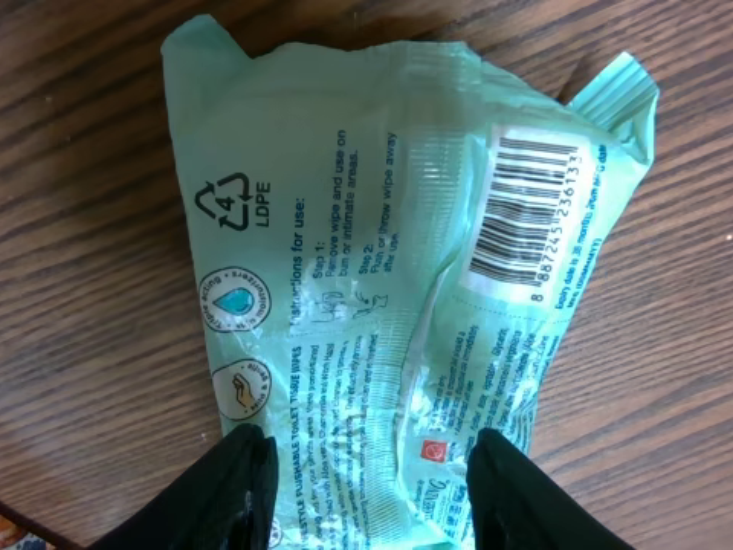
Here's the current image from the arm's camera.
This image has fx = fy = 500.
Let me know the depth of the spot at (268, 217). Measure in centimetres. 7.8 centimetres.
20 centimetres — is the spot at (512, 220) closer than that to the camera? Yes.
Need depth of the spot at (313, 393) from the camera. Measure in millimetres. 96 millimetres.
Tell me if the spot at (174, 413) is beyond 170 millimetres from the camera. No.
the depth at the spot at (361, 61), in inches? 3.2 inches.
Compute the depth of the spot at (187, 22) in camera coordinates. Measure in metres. 0.083 metres.
